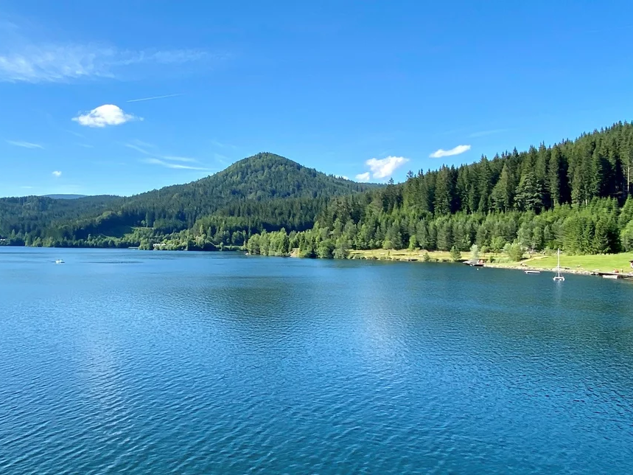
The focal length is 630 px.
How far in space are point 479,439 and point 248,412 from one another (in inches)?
339

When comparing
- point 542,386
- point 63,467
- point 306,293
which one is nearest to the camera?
point 63,467

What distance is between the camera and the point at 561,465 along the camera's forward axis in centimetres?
2130

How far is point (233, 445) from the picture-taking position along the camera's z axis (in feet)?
70.6

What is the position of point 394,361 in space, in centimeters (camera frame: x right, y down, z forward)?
(412, 685, 3601)

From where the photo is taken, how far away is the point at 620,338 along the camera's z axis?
4467 centimetres

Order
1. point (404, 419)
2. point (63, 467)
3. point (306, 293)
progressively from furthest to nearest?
point (306, 293) → point (404, 419) → point (63, 467)

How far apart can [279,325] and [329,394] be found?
20106 millimetres

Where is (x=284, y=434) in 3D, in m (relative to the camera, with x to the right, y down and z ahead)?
(-1.27, 7.10, 22.82)

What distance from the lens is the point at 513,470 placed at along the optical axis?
20633 millimetres

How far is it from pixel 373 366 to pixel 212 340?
1185 cm

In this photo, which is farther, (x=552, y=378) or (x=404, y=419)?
(x=552, y=378)

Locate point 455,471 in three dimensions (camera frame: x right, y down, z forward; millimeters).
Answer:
(4156, 7253, 20380)

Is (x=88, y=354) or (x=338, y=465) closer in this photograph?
(x=338, y=465)

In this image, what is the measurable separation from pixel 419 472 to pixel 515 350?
21500mm

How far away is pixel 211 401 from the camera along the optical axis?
2657 cm

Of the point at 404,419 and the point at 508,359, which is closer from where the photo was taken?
the point at 404,419

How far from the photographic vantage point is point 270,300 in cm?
6524

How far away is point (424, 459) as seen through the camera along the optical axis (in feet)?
69.8

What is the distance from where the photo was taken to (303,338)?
43.1 metres

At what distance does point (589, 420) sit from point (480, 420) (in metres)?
4.13

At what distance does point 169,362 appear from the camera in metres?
33.7

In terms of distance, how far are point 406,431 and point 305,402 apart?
4941mm
